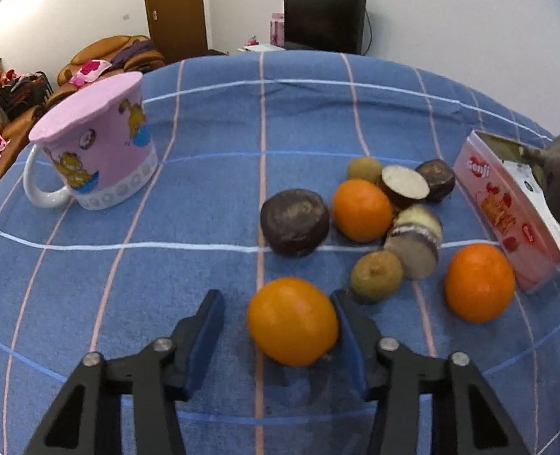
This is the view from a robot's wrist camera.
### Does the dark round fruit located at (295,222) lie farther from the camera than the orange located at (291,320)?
Yes.

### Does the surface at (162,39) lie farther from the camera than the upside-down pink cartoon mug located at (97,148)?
Yes.

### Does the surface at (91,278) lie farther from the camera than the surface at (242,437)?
Yes.

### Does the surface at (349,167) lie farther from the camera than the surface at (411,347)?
Yes.

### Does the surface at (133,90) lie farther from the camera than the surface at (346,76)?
No.

